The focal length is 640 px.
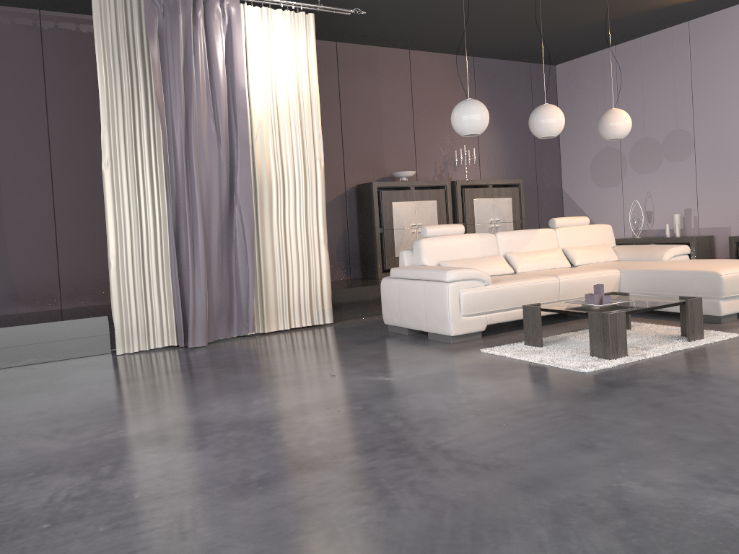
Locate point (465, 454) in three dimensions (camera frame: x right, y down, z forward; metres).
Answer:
(0.35, 0.77, 2.37)

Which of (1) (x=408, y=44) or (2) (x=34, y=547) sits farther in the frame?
(1) (x=408, y=44)

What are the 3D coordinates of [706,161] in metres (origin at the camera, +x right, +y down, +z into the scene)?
(3.79, -0.94, 7.20)

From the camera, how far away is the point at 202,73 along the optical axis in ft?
16.9

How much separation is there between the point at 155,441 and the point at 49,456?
42 centimetres

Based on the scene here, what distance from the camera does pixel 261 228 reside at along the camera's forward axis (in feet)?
18.2

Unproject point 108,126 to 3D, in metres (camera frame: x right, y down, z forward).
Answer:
(-2.02, -0.92, 4.94)

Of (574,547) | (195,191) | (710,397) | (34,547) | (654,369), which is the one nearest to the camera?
(574,547)

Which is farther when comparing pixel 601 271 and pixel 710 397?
pixel 601 271

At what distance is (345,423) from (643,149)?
6.44 metres

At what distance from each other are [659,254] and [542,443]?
13.0 feet

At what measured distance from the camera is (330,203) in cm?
719

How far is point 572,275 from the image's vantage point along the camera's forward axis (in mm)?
5139

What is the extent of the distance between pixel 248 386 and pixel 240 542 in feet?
6.22

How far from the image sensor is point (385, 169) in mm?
7557

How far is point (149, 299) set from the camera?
507cm

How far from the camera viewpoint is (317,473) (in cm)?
227

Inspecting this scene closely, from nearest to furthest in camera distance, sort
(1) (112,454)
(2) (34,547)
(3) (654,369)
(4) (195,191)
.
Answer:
(2) (34,547)
(1) (112,454)
(3) (654,369)
(4) (195,191)

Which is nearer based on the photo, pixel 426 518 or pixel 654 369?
pixel 426 518

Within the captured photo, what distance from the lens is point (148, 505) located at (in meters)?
2.08

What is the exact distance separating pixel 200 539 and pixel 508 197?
671 cm

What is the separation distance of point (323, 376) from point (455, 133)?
5020 mm

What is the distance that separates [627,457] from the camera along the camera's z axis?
2.24m
